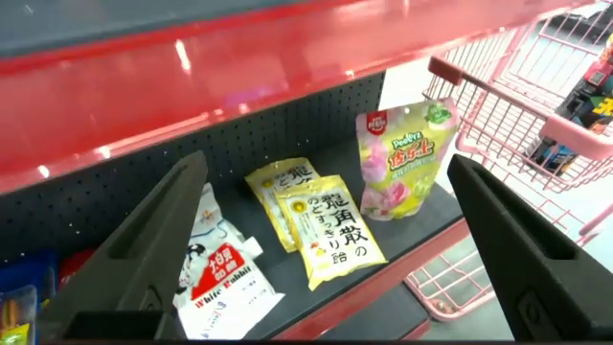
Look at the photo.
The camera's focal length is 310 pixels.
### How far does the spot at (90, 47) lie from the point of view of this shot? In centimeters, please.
11.7cm.

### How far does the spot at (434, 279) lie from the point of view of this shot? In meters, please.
Its depth is about 0.976m.

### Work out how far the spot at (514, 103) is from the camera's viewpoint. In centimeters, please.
It's about 46.7cm away.

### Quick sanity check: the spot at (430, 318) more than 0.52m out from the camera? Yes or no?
yes

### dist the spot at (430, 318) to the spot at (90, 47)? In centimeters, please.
That's roughly 97.6cm.

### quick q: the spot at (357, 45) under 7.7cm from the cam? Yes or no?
no

